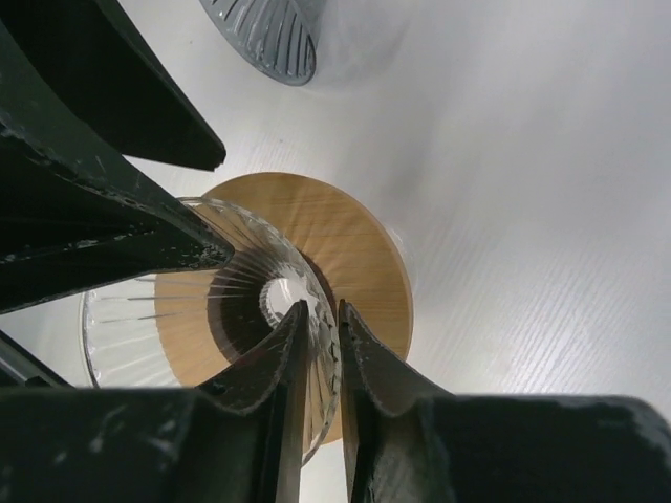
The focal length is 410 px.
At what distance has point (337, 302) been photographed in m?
0.168

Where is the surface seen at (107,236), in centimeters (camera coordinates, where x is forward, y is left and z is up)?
(11.6, 6.5, 0.5)

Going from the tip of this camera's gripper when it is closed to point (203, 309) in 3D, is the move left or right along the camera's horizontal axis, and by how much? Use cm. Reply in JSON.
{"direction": "left", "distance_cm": 5.7}

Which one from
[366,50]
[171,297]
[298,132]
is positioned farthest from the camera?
[298,132]

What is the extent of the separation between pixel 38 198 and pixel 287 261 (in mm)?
95

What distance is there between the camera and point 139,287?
180mm

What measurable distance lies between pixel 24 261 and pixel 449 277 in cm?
24.4

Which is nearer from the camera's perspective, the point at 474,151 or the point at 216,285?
the point at 216,285

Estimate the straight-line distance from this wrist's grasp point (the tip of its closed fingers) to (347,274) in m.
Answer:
0.024

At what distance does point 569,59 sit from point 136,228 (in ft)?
0.894

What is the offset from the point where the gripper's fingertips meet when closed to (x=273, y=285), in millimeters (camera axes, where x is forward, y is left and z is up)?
(41, 25, 6)

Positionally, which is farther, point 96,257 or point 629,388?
point 629,388

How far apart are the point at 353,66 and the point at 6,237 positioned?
10.12 inches

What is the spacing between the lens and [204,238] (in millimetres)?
133

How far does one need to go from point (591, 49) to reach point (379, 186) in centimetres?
15.6

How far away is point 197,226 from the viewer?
0.129m

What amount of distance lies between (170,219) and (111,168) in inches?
0.99

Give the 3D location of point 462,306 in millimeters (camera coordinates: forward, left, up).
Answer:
(289, -90, -36)

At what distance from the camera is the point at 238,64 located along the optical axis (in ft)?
1.076

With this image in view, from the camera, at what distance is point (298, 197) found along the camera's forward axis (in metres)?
0.170

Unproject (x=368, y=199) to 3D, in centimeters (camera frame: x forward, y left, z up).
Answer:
(30.4, -2.4, 4.1)

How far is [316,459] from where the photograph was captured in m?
0.337

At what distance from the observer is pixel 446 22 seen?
0.907 ft

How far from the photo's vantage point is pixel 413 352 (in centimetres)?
30.2

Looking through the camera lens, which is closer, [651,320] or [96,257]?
[96,257]

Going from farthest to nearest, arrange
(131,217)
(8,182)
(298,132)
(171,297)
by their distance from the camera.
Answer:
1. (298,132)
2. (171,297)
3. (131,217)
4. (8,182)

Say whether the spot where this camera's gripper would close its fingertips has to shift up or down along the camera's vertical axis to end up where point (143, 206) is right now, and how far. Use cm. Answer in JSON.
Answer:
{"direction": "up", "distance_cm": 3.3}
